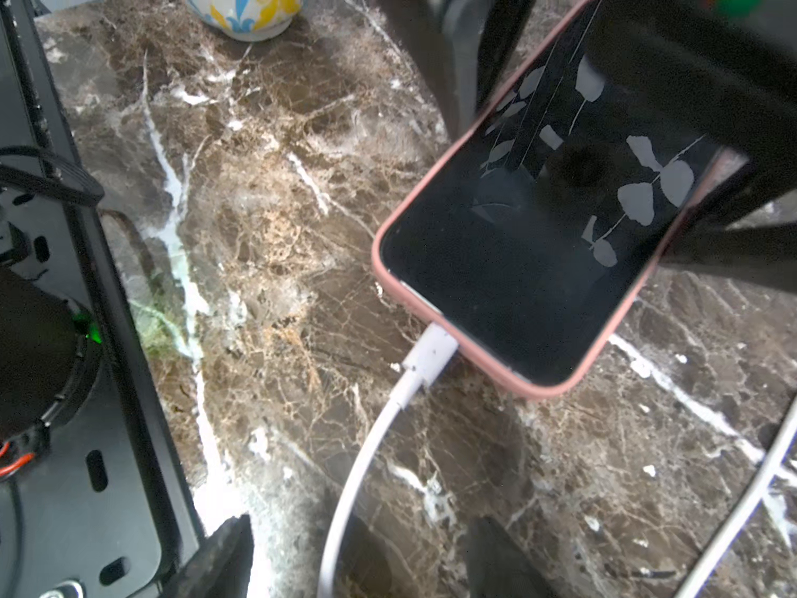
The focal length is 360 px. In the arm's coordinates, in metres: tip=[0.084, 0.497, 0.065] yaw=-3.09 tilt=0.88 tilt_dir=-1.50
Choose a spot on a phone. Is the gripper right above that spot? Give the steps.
Phone: pixel (519, 246)
Where the gripper would land: (359, 519)
Error right in the image ≈ 0.050 m
Error up in the image ≈ 0.073 m
Image right, in the arm's axes = (cos(yaw), sin(yaw)) = (cos(-3.09), sin(-3.09)) = (-0.999, -0.052)
Image up, in the arm's axes = (-sin(yaw), cos(yaw)) = (0.052, -0.999)
Move = error right × image right + error up × image up = 0.050 × (-0.999, -0.052) + 0.073 × (0.052, -0.999) = (-0.046, -0.076) m
Goal = tip + move = (0.084, 0.497) + (-0.046, -0.076) = (0.038, 0.421) m
Distance to move = √((-0.046)² + (-0.076)²) = 0.089 m
Lined up (within 0.02 m)? 0.089 ≥ 0.02, so no
